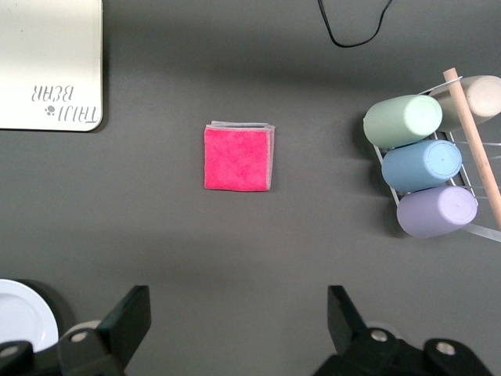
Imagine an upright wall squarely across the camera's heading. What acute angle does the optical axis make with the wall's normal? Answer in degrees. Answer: 84°
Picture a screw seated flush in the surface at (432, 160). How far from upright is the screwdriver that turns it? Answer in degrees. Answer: 6°
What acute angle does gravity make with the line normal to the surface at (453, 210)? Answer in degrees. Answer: 11°
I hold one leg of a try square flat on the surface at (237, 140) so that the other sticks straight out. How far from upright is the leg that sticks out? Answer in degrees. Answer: 1°
